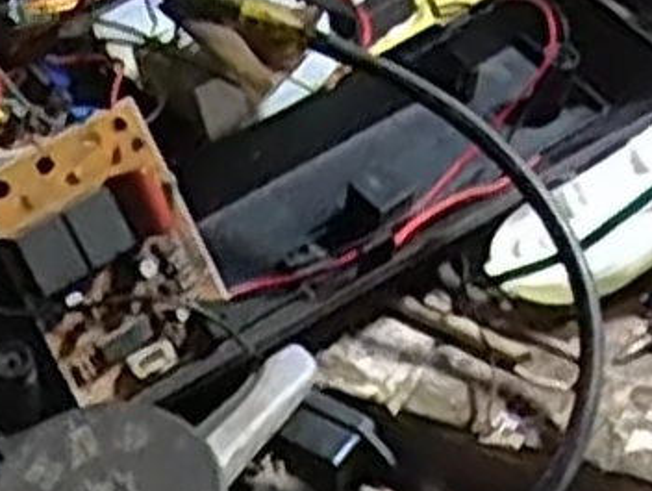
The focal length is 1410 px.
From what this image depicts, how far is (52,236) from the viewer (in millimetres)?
395

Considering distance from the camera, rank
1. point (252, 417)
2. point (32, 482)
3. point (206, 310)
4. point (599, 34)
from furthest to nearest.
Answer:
point (599, 34) > point (206, 310) > point (252, 417) > point (32, 482)

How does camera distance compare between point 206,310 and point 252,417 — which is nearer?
point 252,417

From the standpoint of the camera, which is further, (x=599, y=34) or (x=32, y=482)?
(x=599, y=34)

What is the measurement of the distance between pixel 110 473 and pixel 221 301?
0.09 m

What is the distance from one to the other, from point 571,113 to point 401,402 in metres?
0.15

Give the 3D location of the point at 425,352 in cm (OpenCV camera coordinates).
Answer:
(3.1, 3.3, 44.1)

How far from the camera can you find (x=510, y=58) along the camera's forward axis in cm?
53.9

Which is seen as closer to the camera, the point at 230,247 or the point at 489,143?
the point at 489,143

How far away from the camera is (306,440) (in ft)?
1.37

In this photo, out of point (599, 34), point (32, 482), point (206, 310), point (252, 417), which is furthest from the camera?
point (599, 34)

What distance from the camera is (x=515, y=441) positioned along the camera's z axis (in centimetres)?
40.1

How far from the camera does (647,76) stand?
51.5 centimetres

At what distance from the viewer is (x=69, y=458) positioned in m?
0.36

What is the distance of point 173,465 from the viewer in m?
0.36

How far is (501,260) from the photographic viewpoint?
47.7 centimetres

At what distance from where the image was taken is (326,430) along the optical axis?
41.7 cm

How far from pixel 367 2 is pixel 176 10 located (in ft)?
0.23

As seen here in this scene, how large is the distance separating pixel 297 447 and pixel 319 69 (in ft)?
0.39

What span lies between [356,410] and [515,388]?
0.154 feet

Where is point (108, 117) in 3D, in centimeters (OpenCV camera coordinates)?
(-6.5, -3.8, 41.6)

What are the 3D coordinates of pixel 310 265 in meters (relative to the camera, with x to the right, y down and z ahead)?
(-0.005, 0.007, 0.458)

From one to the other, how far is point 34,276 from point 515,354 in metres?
0.15
